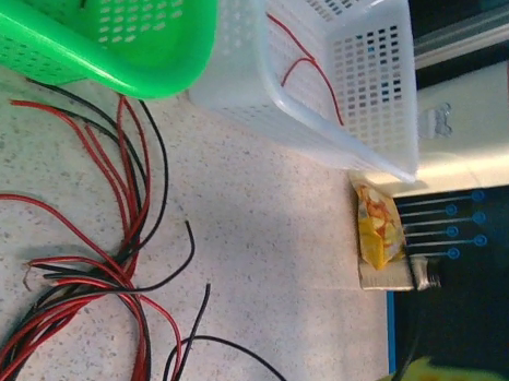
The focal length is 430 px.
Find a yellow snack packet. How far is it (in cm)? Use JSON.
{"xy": [382, 241], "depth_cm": 58.8}
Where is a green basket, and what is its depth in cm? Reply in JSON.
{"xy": [144, 43], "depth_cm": 26.2}
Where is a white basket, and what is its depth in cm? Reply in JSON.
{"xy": [356, 32], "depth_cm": 55.8}
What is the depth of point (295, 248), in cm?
49.6
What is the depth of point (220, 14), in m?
0.31
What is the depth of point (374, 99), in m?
0.54
